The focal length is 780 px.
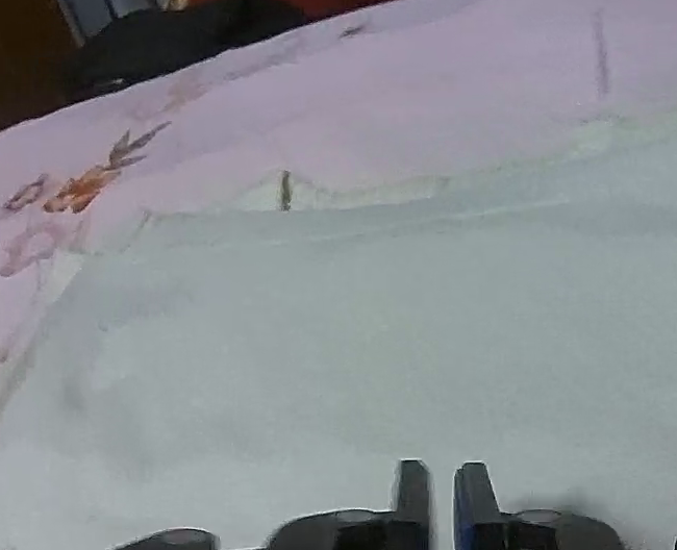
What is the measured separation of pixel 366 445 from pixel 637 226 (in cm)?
12.3

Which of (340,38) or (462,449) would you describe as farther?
(340,38)

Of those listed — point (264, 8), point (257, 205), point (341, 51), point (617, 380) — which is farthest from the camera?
point (264, 8)

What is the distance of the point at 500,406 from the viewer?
23.0 cm

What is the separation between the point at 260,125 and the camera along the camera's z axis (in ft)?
1.475

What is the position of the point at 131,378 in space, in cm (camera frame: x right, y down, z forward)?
(-8.9, 4.3, 32.0)

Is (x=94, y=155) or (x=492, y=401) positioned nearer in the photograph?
(x=492, y=401)

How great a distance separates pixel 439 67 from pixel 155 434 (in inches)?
9.95

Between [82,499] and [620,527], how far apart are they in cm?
19.7

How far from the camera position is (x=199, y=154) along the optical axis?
0.457 meters

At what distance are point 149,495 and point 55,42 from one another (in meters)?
2.084

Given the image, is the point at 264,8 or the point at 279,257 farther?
the point at 264,8

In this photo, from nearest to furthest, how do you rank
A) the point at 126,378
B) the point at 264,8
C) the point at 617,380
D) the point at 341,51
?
the point at 617,380 < the point at 126,378 < the point at 341,51 < the point at 264,8

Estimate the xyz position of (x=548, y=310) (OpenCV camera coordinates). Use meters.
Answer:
(0.070, 0.012, 0.251)

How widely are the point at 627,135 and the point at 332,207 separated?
0.444 ft

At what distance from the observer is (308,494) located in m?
0.237

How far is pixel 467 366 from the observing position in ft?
0.813

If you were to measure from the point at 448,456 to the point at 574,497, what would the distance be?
0.138 ft

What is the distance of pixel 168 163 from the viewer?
465mm

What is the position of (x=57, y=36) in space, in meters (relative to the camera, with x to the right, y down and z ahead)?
(-0.818, -0.676, 2.048)

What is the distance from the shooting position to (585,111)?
1.087 feet

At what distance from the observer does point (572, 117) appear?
0.333 metres

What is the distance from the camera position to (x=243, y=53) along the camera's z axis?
57.3cm
